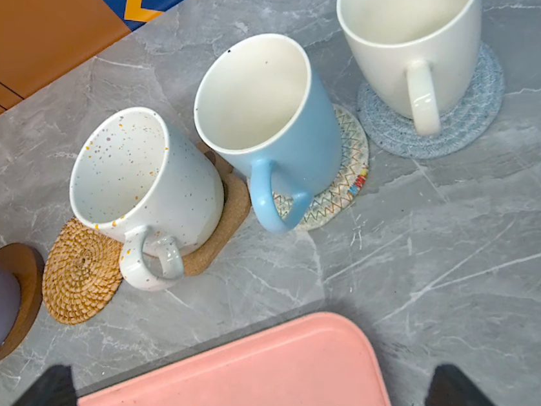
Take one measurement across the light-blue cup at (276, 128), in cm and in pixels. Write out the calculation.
True span ~ 11.5 cm
Edges: (224, 53), (320, 191)
Span in pixels = sqrt((320 - 224)**2 + (191 - 53)**2) = 168 px
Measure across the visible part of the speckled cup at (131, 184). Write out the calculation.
True span ~ 11.7 cm
Edges: (87, 140), (195, 248)
Span in pixels = sqrt((195 - 87)**2 + (248 - 140)**2) = 153 px
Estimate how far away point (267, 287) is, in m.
0.331
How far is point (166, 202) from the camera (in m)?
0.299
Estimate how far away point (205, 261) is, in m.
0.359
